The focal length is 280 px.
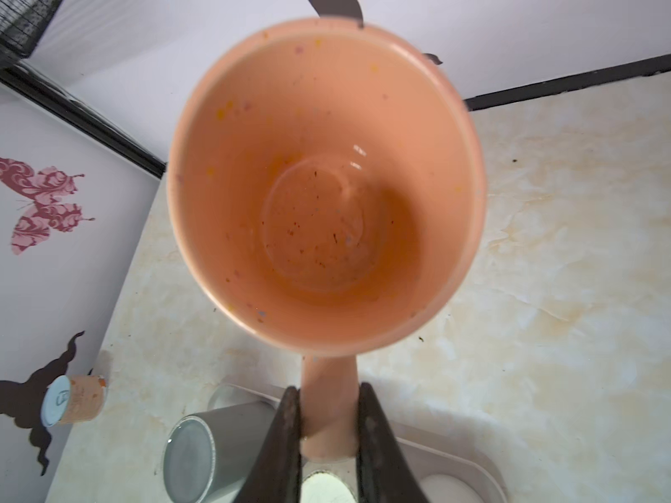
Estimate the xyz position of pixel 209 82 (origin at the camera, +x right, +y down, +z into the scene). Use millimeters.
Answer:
(-30, -38, 66)

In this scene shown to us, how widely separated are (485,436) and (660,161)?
32.3 centimetres

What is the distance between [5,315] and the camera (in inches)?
20.05

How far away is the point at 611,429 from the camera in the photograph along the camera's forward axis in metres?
0.26

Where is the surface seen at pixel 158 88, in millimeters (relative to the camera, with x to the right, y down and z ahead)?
(-338, -291, 515)

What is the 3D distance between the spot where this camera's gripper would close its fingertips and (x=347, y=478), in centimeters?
19.8

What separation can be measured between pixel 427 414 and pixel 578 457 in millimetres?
127

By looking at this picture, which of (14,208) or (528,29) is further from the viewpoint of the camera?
(14,208)

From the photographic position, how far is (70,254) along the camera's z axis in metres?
0.59

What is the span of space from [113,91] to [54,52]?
9.2 centimetres

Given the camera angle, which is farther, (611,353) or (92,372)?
(92,372)

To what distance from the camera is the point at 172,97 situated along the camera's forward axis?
20.86 inches

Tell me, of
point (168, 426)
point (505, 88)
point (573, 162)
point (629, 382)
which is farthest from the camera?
point (168, 426)

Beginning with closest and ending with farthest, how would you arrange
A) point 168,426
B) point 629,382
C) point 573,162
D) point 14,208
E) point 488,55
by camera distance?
point 629,382, point 573,162, point 488,55, point 168,426, point 14,208

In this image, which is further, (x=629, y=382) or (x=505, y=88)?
(x=505, y=88)

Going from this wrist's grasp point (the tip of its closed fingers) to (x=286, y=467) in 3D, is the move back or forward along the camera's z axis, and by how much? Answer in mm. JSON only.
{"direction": "back", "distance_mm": 33}

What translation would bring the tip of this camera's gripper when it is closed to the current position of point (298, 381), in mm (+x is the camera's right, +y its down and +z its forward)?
(-47, 118, 292)

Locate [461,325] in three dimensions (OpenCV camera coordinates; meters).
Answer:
(0.143, 0.078, 0.329)

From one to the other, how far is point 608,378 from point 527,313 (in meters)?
0.08

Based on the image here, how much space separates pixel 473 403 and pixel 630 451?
11.8 centimetres

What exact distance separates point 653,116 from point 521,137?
0.12 metres

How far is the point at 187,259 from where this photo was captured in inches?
2.65

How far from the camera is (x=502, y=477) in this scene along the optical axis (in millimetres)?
278

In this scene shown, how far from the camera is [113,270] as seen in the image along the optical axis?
0.66 m

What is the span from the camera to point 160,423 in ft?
1.52

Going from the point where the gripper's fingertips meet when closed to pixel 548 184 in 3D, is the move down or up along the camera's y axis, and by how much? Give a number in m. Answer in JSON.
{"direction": "up", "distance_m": 0.121}

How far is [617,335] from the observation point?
0.28 m
